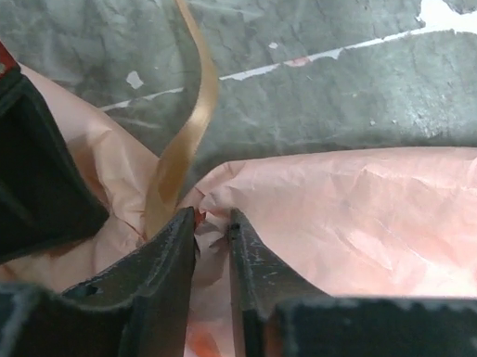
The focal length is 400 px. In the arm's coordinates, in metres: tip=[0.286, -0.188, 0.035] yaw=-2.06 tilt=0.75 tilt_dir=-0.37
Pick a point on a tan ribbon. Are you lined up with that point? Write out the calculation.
Tan ribbon: pixel (177, 156)
Where the gripper would land, going straight down: (213, 219)
Error right in the picture ≈ -0.018 m
Error up in the picture ≈ 0.022 m
Picture right, in the arm's axes = (cos(yaw), sin(yaw)) = (cos(-2.06), sin(-2.06)) = (-0.470, -0.883)
Picture up, in the arm's axes = (-sin(yaw), cos(yaw)) = (0.883, -0.470)
Move = error right × picture right + error up × picture up = -0.018 × (-0.470, -0.883) + 0.022 × (0.883, -0.470) = (0.028, 0.006) m
Target = tip + move = (0.286, -0.188) + (0.028, 0.006) = (0.314, -0.182) m
Distance to move = √(0.028² + 0.006²) = 0.029 m
Lined up (within 0.02 m)? 0.029 ≥ 0.02, so no
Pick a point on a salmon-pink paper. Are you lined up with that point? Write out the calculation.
Salmon-pink paper: pixel (396, 221)
Where the gripper would land, going straight down: (213, 219)
Error right in the picture ≈ 0.068 m
Error up in the picture ≈ 0.001 m
Picture right, in the arm's axes = (cos(yaw), sin(yaw)) = (cos(-2.06), sin(-2.06)) = (-0.470, -0.883)
Picture up, in the arm's axes = (-sin(yaw), cos(yaw)) = (0.883, -0.470)
Move = error right × picture right + error up × picture up = 0.068 × (-0.470, -0.883) + 0.001 × (0.883, -0.470) = (-0.031, -0.061) m
Target = tip + move = (0.286, -0.188) + (-0.031, -0.061) = (0.255, -0.249) m
Distance to move = √((-0.031)² + (-0.061)²) = 0.068 m
Lined up (within 0.02 m)? 0.068 ≥ 0.02, so no
